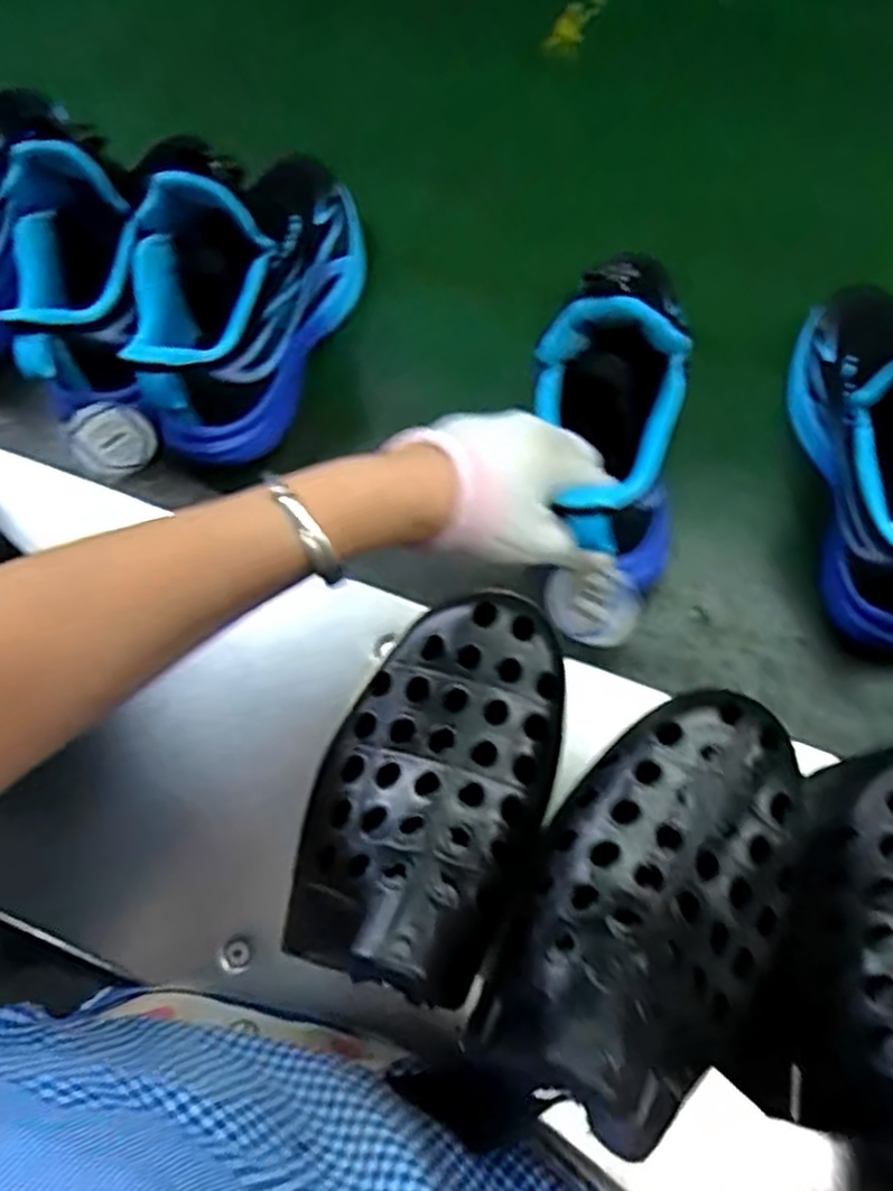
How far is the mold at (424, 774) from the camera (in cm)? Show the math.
Opposite edges: (511, 592), (358, 979)
Real size ≈ 14.4 cm
Apparent size = √((511 - 358)² + (979 - 592)²) = 416 px
Focal length ≈ 820 px
Distance = focal length × real size / apparent size = 820 × 14.4 / 416 = 28.4 cm
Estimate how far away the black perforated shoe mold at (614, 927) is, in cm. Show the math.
Opposite edges: (757, 701), (534, 1091)
Real size ≈ 13.9 cm
Apparent size = √((757 - 534)² + (1091 - 701)²) = 449 px
Distance = focal length × real size / apparent size = 820 × 13.9 / 449 = 25.4 cm
